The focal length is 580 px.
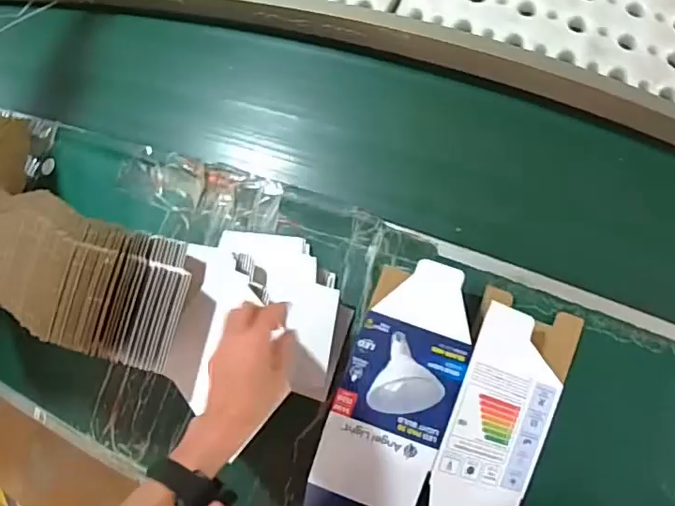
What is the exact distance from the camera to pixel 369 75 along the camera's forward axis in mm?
721

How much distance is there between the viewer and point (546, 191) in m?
0.64

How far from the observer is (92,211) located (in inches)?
31.06

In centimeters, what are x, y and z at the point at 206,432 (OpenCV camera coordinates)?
(-10.9, 14.2, 44.4)

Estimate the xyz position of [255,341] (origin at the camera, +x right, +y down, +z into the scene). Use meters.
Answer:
(-0.074, 0.077, 0.506)

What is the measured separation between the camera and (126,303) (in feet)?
1.94

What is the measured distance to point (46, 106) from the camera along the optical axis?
85.0cm

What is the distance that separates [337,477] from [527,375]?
235 millimetres

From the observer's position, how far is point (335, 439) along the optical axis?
0.59m

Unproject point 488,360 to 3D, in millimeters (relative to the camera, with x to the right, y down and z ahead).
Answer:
(158, 113, 586)

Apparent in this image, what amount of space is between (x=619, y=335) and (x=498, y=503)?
0.24 m

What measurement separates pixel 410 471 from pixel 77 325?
390 mm

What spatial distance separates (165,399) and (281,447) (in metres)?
0.17

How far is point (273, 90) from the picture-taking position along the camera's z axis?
760 mm

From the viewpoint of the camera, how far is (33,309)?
58.1cm

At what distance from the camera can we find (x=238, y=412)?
1.505ft

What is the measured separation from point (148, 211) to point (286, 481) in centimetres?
39.5
